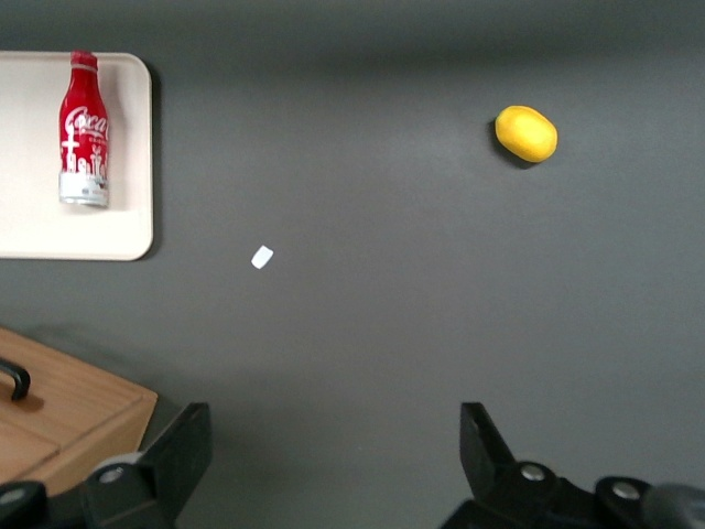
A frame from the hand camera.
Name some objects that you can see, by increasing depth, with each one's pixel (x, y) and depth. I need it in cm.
1. wooden box: [75, 414]; 46.0 cm
2. yellow lemon: [522, 130]; 49.9 cm
3. red coca-cola bottle: [84, 123]; 51.7 cm
4. small white eraser: [263, 254]; 56.5 cm
5. white tray: [34, 224]; 56.7 cm

